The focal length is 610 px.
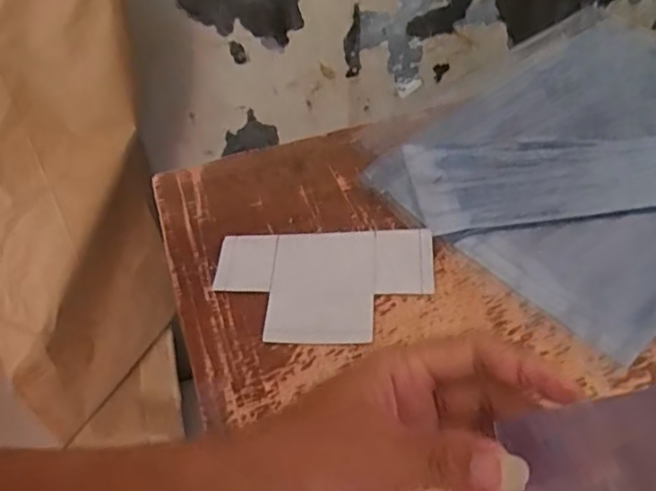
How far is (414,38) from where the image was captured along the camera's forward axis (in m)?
0.95

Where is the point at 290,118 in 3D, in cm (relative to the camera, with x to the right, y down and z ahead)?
(-6.2, -21.1, 100.8)

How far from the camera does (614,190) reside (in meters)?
0.50

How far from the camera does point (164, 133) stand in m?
0.96

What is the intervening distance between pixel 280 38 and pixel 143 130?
0.25 meters

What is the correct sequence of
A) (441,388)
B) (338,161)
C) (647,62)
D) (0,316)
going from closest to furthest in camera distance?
1. (441,388)
2. (338,161)
3. (647,62)
4. (0,316)

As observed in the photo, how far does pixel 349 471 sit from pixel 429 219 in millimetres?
273

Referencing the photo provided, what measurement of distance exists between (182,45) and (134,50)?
6.7 centimetres

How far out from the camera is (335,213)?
513 mm

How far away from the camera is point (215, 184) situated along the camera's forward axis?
55.2 centimetres

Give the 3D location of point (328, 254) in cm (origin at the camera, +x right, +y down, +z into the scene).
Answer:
(0.0, 0.8, 48.3)

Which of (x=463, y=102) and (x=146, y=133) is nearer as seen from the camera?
(x=463, y=102)

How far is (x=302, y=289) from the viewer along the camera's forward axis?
46.3 cm

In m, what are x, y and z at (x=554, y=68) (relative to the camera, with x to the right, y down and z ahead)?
(0.234, -0.183, 0.625)

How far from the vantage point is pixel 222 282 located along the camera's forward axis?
1.548 ft

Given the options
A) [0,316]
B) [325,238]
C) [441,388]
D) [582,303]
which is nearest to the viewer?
[441,388]

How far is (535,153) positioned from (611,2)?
662 mm

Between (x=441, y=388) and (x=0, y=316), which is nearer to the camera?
(x=441, y=388)

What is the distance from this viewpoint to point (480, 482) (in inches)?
9.16

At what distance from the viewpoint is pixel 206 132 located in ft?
3.22

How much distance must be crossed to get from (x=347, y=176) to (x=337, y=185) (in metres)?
0.02

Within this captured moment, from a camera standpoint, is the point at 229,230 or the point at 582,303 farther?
the point at 229,230

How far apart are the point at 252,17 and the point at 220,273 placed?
0.52m
